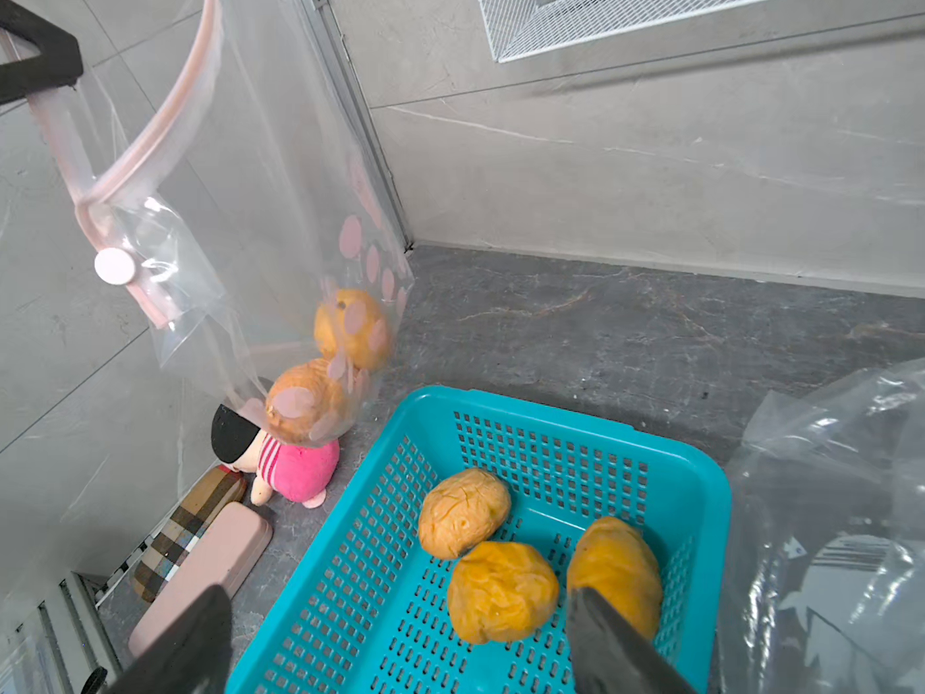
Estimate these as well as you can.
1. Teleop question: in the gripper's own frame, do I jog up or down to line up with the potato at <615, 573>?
Down.
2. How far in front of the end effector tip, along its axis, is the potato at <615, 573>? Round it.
15 centimetres.
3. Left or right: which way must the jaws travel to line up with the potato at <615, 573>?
Right.
